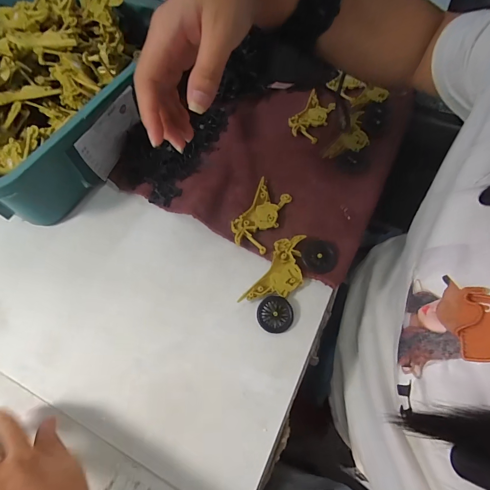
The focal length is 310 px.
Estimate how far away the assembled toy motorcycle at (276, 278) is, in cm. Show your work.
Endpoints: (307, 239), (257, 319)
Real span ≈ 10.7 cm
Span in the image = √((307 − 257)² + (319 − 239)²) = 94 px
Depth = focal length × real span ÷ span in the image = 310 × 10.7 ÷ 94 = 35.3 cm
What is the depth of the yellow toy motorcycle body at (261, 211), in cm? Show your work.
Endpoints: (265, 180), (235, 243)
Real span ≈ 8.9 cm
Span in the image = √((265 − 235)² + (243 − 180)²) = 70 px
Depth = focal length × real span ÷ span in the image = 310 × 8.9 ÷ 70 = 39.4 cm
